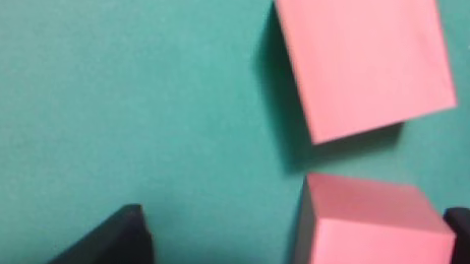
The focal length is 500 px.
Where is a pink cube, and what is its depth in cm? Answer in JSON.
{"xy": [363, 37], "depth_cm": 9.7}
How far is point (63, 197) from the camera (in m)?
0.130
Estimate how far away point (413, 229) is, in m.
0.105
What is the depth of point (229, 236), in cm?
13.4
